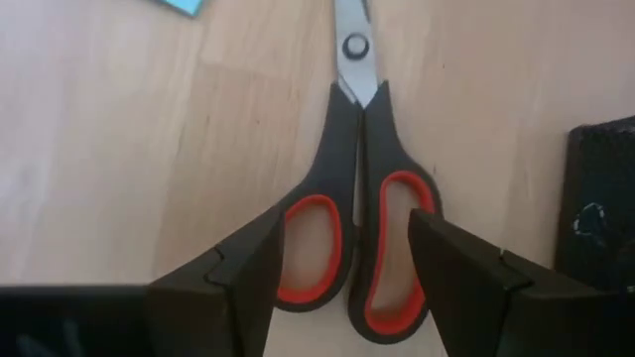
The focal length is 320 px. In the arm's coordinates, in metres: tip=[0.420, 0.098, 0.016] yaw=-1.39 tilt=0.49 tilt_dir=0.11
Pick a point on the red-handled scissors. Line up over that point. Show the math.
Red-handled scissors: pixel (360, 122)
Spot straight below the gripper: (342, 230)
Gap right in the image ≈ 0.007 m
Gap up in the image ≈ 0.042 m
Image right, in the arm's axes = (cos(yaw), sin(yaw)) = (cos(-1.39), sin(-1.39)) = (0.180, -0.984)
Image up, in the arm's axes = (-sin(yaw), cos(yaw)) = (0.984, 0.180)
Move = gap right · image right + gap up · image up = 0.007 · (0.180, -0.984) + 0.042 · (0.984, 0.180) = (0.043, 0.001) m
Goal = tip + move = (0.420, 0.098) + (0.043, 0.001) = (0.463, 0.099) m
Length of the move = √(0.043² + 0.001²) = 0.043 m
Lined up already (within 0.02 m)? 0.043 ≥ 0.02, so no
